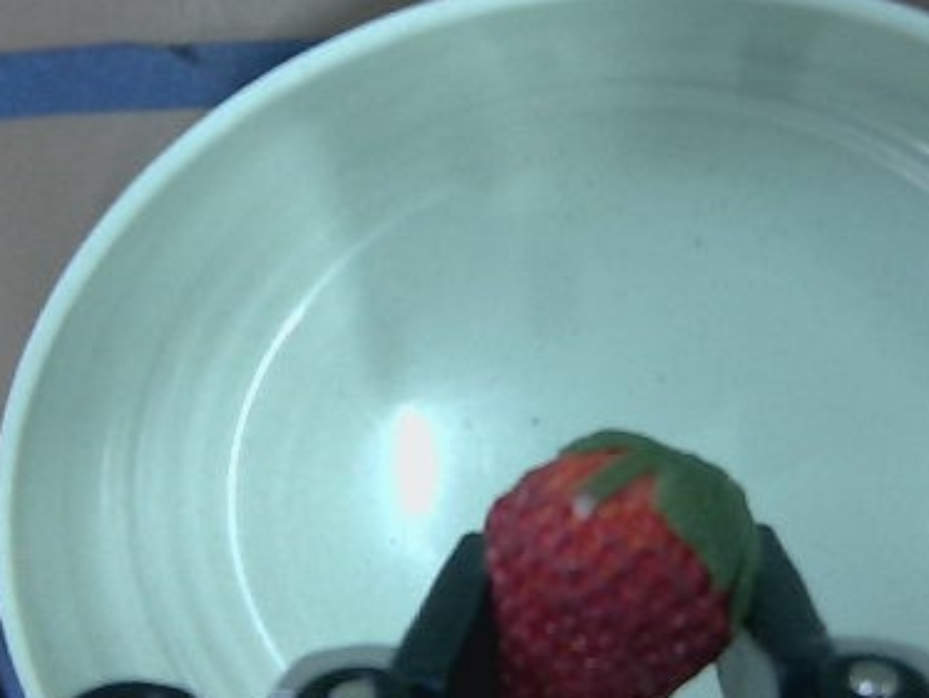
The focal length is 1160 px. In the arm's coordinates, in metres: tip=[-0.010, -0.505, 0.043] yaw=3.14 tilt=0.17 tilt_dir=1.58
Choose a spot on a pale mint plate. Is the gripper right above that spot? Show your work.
Pale mint plate: pixel (212, 217)
Where the gripper would land: (613, 592)
Gap right in the picture ≈ -0.056 m
Gap up in the picture ≈ 0.048 m
Picture right, in the arm's axes = (cos(yaw), sin(yaw)) = (cos(3.14), sin(3.14)) = (-1.000, 0.002)
Picture up, in the arm's axes = (-sin(yaw), cos(yaw)) = (-0.002, -1.000)
Move = gap right × picture right + gap up × picture up = -0.056 × (-1.000, 0.002) + 0.048 × (-0.002, -1.000) = (0.056, -0.048) m
New position = tip + move = (-0.010, -0.505) + (0.056, -0.048) = (0.046, -0.553) m
Length of the move = √(0.056² + (-0.048)²) = 0.074 m
Lined up (within 0.02 m)? 0.074 ≥ 0.02, so no
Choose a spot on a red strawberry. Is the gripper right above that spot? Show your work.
Red strawberry: pixel (609, 592)
Where the gripper would land: (613, 592)
Gap right in the picture ≈ -0.002 m
Gap up in the picture ≈ 0.017 m
Picture right, in the arm's axes = (cos(yaw), sin(yaw)) = (cos(3.14), sin(3.14)) = (-1.000, 0.002)
Picture up, in the arm's axes = (-sin(yaw), cos(yaw)) = (-0.002, -1.000)
Move = gap right × picture right + gap up × picture up = -0.002 × (-1.000, 0.002) + 0.017 × (-0.002, -1.000) = (0.002, -0.017) m
New position = tip + move = (-0.010, -0.505) + (0.002, -0.017) = (-0.008, -0.522) m
Length of the move = √(0.002² + (-0.017)²) = 0.017 m
Lined up (within 0.02 m)? 0.017 < 0.02, so yes
